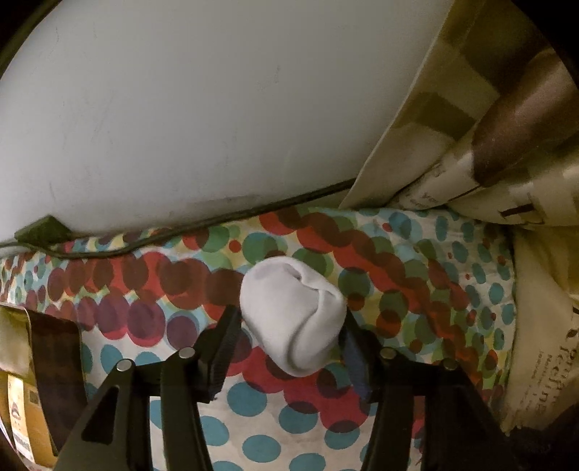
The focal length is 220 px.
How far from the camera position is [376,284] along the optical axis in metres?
0.146

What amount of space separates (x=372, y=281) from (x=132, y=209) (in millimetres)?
186

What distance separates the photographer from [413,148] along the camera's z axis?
0.108 meters

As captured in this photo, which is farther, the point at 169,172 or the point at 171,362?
the point at 169,172

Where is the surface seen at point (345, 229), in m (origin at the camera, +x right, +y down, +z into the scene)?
(0.044, -0.014, 0.158)

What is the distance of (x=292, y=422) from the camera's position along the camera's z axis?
0.351ft

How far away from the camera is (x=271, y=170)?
0.439 feet

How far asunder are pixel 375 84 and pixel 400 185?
0.261 feet

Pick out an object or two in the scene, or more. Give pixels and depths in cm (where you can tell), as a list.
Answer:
- rolled white sock (290,319): 8.5 cm
- cardboard box (25,417)
- dark cable (217,221)
- spotted bedsheet (253,417): 10.7 cm
- white wall (181,109): 8.4 cm

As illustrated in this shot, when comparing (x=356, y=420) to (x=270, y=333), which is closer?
(x=270, y=333)

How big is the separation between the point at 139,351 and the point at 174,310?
0.041 meters

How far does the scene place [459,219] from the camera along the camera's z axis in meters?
0.175

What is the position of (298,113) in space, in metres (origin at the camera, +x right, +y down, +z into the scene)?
(0.006, -0.071, 0.100)

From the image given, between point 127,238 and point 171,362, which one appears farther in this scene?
point 127,238

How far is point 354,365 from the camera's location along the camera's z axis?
3.11 inches

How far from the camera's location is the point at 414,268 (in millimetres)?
151

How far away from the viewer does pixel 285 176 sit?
13.9 centimetres

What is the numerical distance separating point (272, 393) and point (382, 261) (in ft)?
0.388
